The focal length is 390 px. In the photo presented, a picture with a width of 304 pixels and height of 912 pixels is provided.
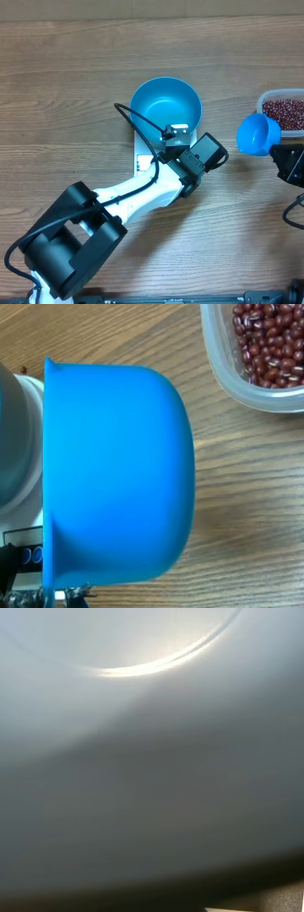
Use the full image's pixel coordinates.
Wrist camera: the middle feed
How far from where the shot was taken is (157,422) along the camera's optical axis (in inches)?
3.86

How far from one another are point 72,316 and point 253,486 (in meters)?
0.249

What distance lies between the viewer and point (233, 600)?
272mm

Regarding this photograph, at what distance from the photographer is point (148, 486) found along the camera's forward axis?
93 millimetres

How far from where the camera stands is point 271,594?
265 mm

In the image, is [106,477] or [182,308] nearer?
[106,477]

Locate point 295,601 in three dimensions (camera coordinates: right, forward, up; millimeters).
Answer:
(85, 259, -90)

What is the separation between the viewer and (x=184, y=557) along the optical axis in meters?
0.292

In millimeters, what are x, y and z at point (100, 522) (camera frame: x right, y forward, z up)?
(-12, 89, -15)

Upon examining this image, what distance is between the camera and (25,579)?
320 mm

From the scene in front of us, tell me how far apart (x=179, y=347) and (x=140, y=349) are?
0.119 ft

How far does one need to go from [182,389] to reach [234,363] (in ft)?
0.267

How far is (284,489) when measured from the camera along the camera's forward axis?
0.910 ft

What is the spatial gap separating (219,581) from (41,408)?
7.80 inches

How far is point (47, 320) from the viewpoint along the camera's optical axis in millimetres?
411

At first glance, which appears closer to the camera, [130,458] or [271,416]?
[130,458]

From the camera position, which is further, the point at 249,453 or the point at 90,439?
the point at 249,453
